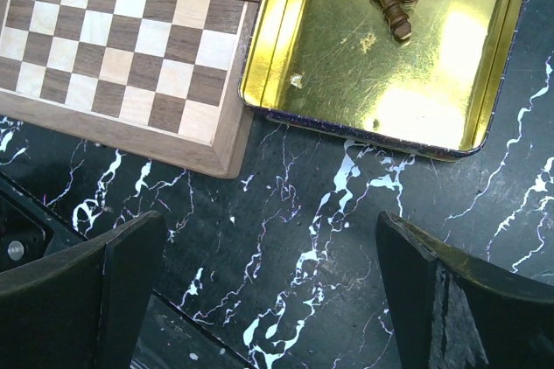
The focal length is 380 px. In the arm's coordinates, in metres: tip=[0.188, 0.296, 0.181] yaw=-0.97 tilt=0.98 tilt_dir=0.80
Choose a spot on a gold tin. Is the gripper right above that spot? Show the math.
Gold tin: pixel (345, 82)
Spot straight below the gripper: (334, 211)
Offset right in the image ~ 0.013 m
Offset up in the image ~ 0.104 m
Image right, in the arm's axes = (cos(yaw), sin(yaw)) = (cos(-0.97), sin(-0.97)) = (0.565, -0.825)
Image up, in the arm's axes = (-sin(yaw), cos(yaw)) = (0.825, 0.565)
Move = offset right * image right + offset up * image up = 0.013 * (0.565, -0.825) + 0.104 * (0.825, 0.565) = (0.093, 0.048) m
Goal = tip + move = (0.188, 0.296) + (0.093, 0.048) = (0.281, 0.344) m
Length of the move = sqrt(0.093**2 + 0.048**2) = 0.105 m
Lined up (within 0.02 m)? 0.105 >= 0.02, so no
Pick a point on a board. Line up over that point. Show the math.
Board: pixel (115, 56)
Spot straight below the gripper: (334, 211)
Offset right in the image ~ -0.186 m
Offset up in the image ~ 0.139 m
Image right, in the arm's axes = (cos(yaw), sin(yaw)) = (cos(-0.97), sin(-0.97)) = (0.565, -0.825)
Image up, in the arm's axes = (-sin(yaw), cos(yaw)) = (0.825, 0.565)
Move = offset right * image right + offset up * image up = -0.186 * (0.565, -0.825) + 0.139 * (0.825, 0.565) = (0.010, 0.232) m
Goal = tip + move = (0.188, 0.296) + (0.010, 0.232) = (0.198, 0.528) m
Length of the move = sqrt(0.010**2 + 0.232**2) = 0.232 m
Lined up already (within 0.02 m)? 0.232 >= 0.02, so no
